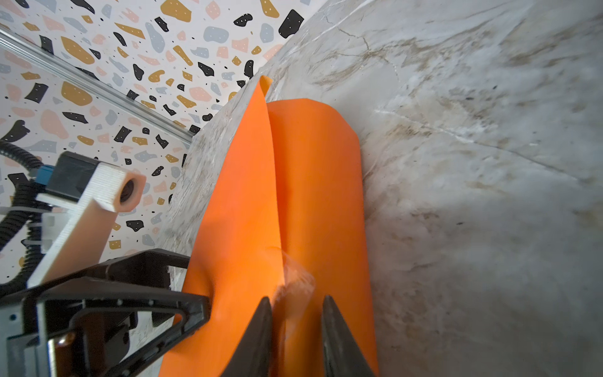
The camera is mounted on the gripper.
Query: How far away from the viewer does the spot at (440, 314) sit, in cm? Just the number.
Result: 11.4
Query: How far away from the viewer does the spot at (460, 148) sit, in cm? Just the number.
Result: 13.7
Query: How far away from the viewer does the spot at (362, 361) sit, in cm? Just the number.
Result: 6.2
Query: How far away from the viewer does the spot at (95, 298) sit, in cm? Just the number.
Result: 11.4
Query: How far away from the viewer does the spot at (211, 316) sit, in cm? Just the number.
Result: 13.7
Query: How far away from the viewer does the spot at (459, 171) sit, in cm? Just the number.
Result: 13.2
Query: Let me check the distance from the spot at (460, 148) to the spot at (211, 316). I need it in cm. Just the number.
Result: 19.1
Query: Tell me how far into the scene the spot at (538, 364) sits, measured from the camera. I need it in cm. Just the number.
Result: 8.7
